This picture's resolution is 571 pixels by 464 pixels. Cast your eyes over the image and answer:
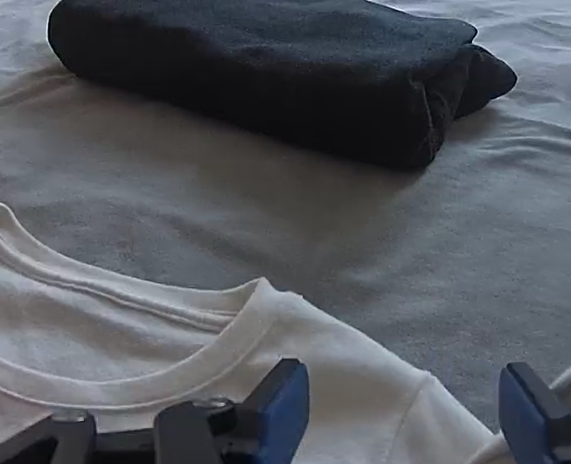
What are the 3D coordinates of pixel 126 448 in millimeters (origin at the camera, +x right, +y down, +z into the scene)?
(-24, 31, 90)

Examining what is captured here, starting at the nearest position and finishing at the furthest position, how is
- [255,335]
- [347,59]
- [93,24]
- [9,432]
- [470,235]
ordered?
[9,432] < [255,335] < [470,235] < [347,59] < [93,24]

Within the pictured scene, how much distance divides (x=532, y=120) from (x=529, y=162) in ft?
0.168

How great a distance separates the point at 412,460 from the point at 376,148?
0.580ft

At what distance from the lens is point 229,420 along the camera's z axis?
100 mm

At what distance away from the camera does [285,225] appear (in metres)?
0.301

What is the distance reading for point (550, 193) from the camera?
0.329 meters

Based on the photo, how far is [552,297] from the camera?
10.47 inches

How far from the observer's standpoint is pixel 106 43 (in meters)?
0.393

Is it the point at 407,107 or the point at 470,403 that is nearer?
the point at 470,403

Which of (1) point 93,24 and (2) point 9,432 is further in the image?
(1) point 93,24

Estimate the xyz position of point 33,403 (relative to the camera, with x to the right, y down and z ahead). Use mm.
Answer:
(-91, 60, 214)

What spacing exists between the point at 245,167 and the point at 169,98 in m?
0.082

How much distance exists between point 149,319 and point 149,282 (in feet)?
0.064

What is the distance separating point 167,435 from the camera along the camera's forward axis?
0.089m

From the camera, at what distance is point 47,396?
0.708 feet

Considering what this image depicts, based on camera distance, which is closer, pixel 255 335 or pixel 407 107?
pixel 255 335

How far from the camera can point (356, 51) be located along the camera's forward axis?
354mm

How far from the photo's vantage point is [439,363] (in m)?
0.239

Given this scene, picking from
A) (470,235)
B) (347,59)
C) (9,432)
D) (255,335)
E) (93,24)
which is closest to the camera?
(9,432)

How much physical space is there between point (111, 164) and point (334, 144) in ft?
0.392

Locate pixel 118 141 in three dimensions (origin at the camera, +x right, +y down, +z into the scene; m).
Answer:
(-0.095, -0.050, 0.357)

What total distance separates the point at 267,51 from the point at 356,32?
0.062 m
